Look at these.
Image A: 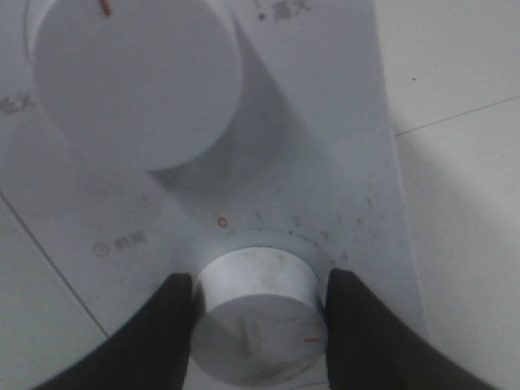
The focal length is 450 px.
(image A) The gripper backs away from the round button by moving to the right.
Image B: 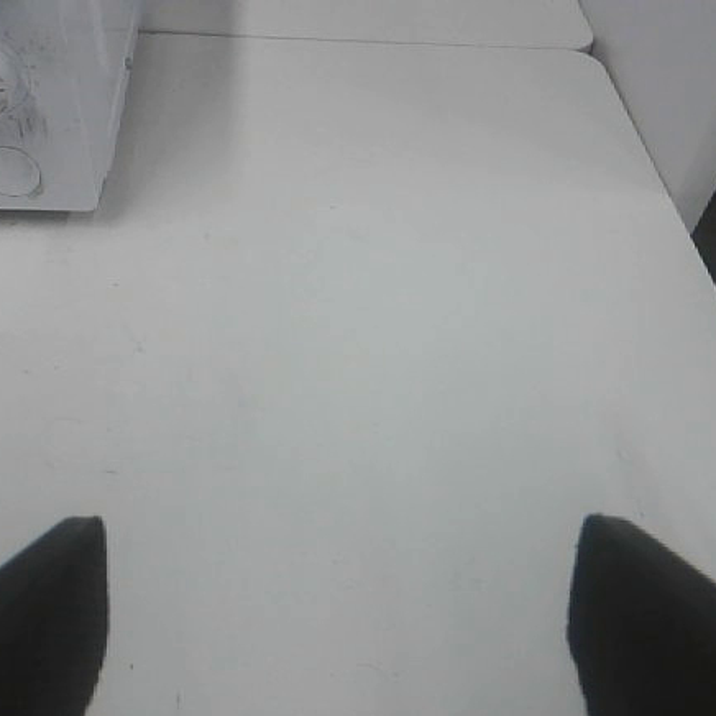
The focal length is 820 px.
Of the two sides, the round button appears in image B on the left.
